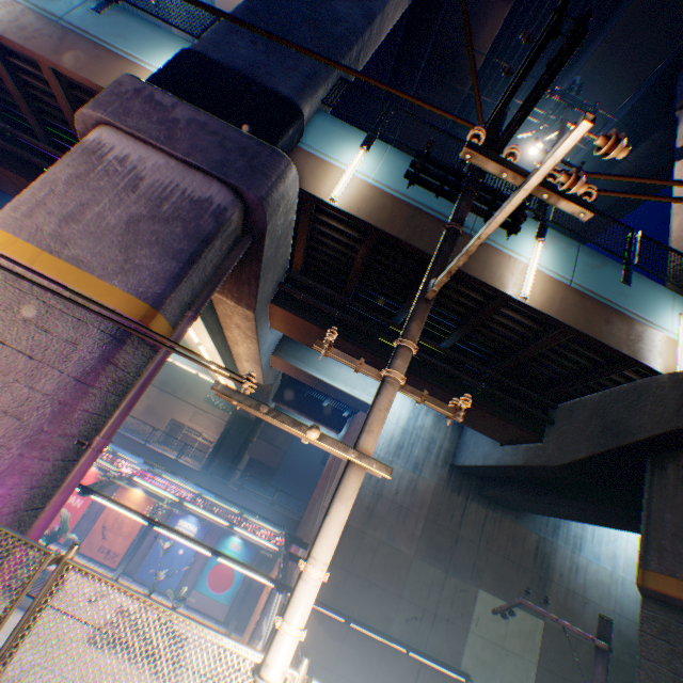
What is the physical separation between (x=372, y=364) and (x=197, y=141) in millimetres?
7642

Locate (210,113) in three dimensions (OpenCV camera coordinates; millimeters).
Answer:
(-2768, -4824, 7230)

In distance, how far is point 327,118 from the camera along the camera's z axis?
8805mm

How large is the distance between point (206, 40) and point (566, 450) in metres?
14.0

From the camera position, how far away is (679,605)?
20.5 feet

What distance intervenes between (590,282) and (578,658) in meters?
15.5

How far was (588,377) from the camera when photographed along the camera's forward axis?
9305 millimetres

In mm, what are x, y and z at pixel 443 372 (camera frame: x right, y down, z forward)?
(3246, 1003, 10875)

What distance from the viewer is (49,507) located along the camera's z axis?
523 centimetres

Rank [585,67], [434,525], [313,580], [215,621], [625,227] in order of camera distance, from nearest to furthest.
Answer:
[313,580]
[625,227]
[434,525]
[585,67]
[215,621]

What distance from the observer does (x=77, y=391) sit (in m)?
5.16

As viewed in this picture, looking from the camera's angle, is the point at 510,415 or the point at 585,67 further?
the point at 585,67

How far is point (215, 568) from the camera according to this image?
73.1 ft

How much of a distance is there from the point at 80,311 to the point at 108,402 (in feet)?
5.24

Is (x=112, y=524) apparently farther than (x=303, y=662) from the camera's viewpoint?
Yes

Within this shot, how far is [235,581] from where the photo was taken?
22.2m

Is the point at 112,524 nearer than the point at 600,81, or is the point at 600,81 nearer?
the point at 600,81

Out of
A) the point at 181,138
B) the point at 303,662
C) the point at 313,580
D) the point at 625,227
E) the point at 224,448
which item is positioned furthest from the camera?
the point at 224,448

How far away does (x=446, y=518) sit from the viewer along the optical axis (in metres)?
14.6

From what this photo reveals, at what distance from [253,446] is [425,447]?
112ft

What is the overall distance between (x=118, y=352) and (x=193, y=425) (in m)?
42.9

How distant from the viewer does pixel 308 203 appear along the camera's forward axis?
8.27 m

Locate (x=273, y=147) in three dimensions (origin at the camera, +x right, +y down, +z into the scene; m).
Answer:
(-1.42, -4.05, 7.14)
